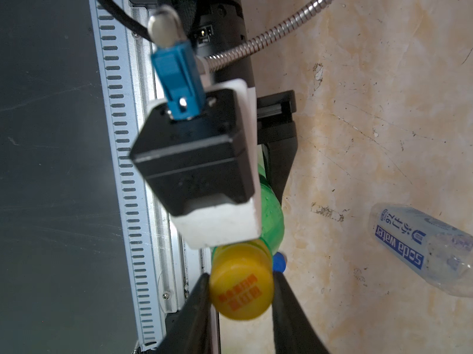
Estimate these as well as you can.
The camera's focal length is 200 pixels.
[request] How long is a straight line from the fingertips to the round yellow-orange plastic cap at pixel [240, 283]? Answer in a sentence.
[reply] The round yellow-orange plastic cap at pixel [240, 283] sits 1.7 cm from the gripper's fingertips.
